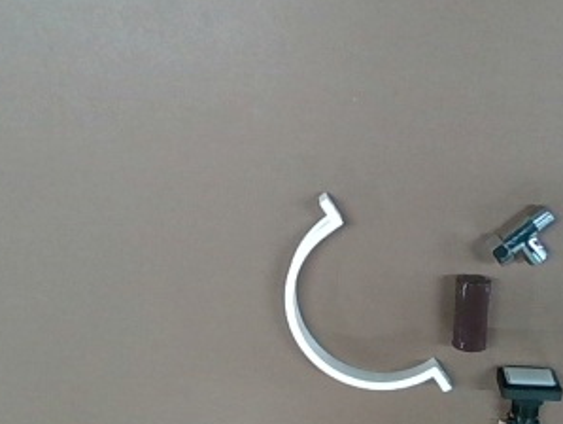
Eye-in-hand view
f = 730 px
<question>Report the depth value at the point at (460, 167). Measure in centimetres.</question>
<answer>Around 60.9 cm.</answer>
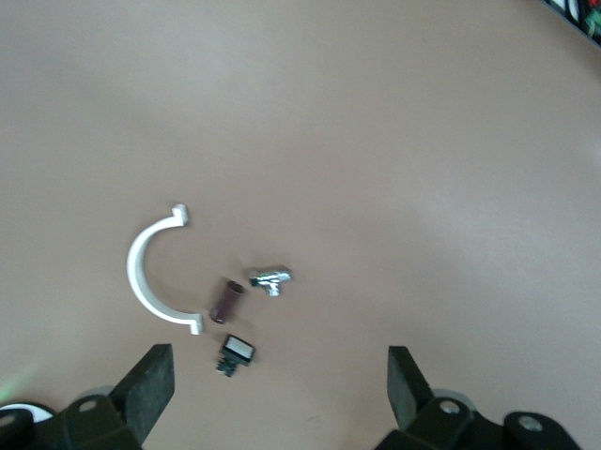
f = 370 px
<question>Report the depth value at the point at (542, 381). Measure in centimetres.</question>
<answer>Around 58.2 cm.</answer>
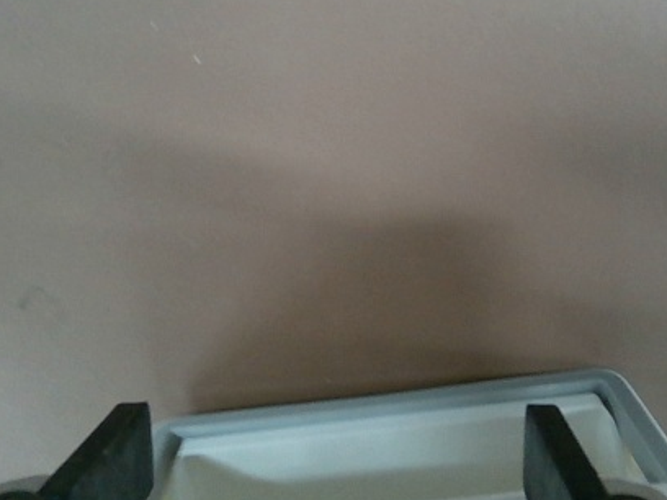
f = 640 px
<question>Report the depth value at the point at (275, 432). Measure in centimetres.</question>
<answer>Around 38.7 cm.</answer>
